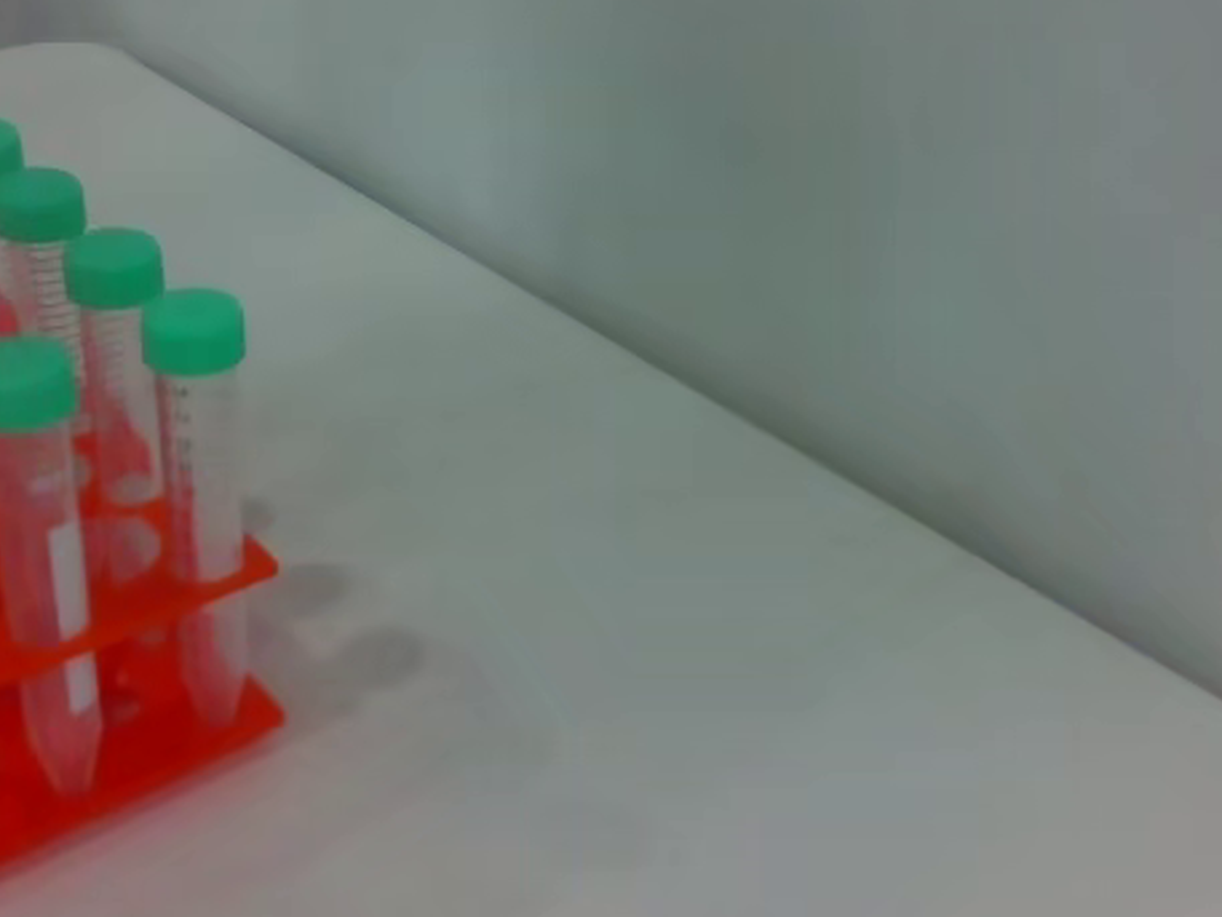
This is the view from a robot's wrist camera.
1. The green cap at <193, 327> less wide than 1 cm? (Y/N)
N
2. How far off is the test tube at <14, 380> from whoever took this picture?
approx. 32.7 cm
